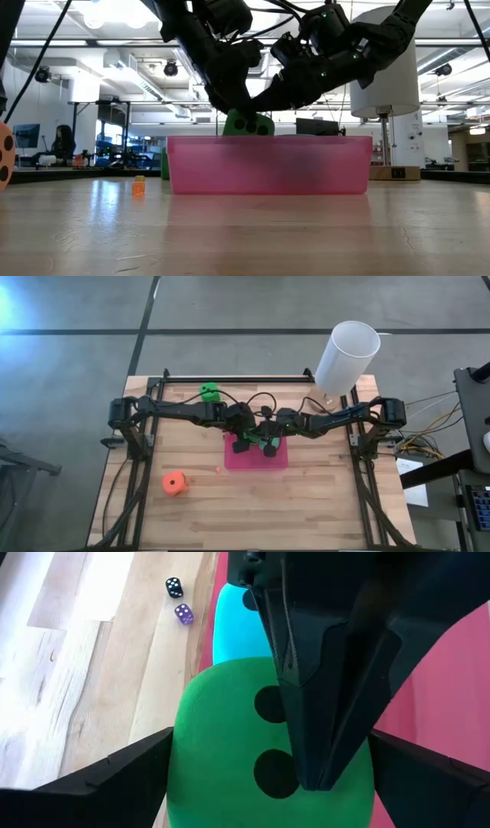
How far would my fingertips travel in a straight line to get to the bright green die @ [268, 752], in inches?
0.9 in
